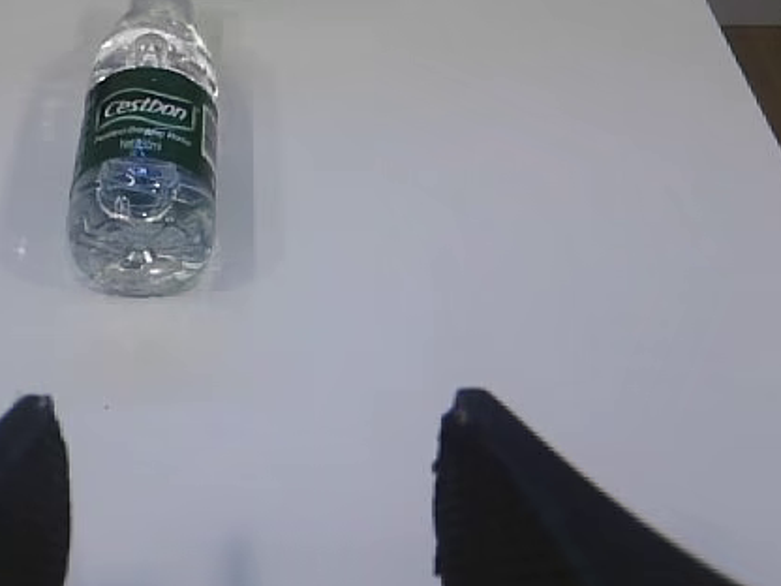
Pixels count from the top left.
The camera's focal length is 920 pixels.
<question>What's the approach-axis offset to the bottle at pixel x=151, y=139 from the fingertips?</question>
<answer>254 mm</answer>
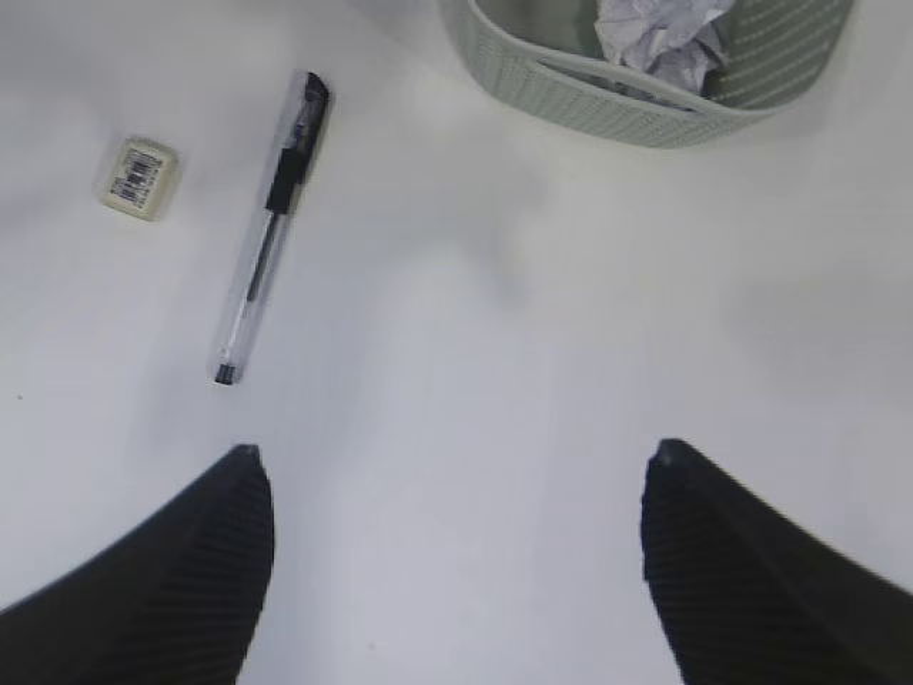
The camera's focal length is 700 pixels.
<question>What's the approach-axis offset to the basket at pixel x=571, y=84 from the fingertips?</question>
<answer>179 mm</answer>
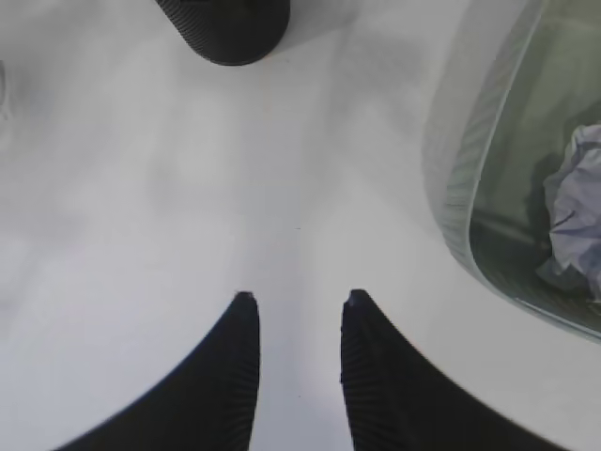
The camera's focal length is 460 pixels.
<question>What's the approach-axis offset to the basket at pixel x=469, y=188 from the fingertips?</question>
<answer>109 mm</answer>
